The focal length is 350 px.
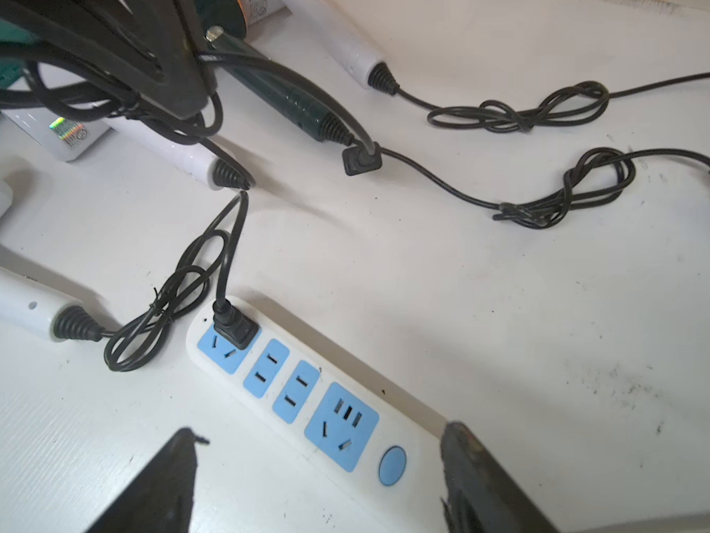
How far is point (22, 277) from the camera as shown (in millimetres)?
254

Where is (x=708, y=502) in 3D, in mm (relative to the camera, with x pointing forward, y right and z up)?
(231, 195, -122)

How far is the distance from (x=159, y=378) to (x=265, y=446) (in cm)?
9.2

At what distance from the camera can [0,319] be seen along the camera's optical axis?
0.860 feet

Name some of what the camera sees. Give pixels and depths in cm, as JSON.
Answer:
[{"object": "power strip", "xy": [286, 393], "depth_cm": 22.0}, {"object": "table", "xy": [512, 320], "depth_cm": 27.1}]

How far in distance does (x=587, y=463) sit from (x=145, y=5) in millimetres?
306

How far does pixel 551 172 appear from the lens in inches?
12.78

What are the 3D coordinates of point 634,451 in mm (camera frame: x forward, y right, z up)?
(240, 164, -102)

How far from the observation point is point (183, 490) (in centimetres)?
8.5

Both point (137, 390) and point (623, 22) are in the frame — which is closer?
point (137, 390)

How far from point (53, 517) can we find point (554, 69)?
0.545 metres

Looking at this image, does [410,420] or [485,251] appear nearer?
[410,420]

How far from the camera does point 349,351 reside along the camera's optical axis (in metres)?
0.259

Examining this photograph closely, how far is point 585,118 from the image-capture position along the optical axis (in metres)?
0.348

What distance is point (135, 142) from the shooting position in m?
0.339

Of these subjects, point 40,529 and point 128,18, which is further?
point 40,529

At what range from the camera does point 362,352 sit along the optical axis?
0.259m

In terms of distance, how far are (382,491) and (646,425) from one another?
0.558 ft
